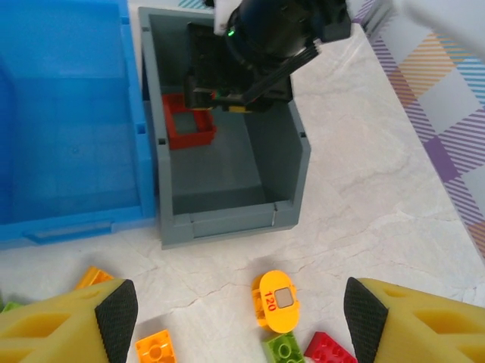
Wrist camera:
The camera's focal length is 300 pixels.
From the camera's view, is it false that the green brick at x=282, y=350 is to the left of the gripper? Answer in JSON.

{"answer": "yes"}

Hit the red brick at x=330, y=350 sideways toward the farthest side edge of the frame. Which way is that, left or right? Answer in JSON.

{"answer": "left"}

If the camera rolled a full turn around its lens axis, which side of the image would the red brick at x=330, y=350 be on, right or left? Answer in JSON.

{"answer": "right"}

